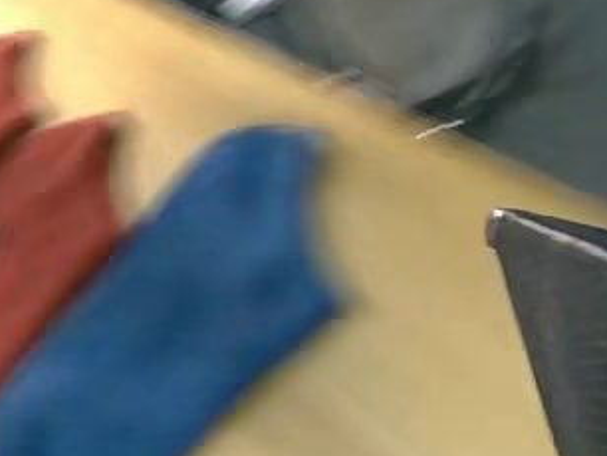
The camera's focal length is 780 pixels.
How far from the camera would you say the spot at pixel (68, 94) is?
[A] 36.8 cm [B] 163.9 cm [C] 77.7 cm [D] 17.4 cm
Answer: A
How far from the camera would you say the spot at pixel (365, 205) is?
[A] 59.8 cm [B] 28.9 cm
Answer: B
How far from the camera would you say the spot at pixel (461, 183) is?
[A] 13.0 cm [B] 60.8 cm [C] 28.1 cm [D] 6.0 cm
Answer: C
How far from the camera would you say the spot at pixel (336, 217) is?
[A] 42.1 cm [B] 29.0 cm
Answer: B
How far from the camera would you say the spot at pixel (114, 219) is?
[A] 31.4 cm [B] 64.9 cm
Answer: A
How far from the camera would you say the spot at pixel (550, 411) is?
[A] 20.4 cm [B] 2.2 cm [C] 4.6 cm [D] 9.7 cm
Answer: D
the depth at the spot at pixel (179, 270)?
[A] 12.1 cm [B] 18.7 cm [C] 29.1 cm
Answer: C
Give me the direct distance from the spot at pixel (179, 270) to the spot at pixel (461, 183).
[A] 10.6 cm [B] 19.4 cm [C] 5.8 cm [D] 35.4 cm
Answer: A
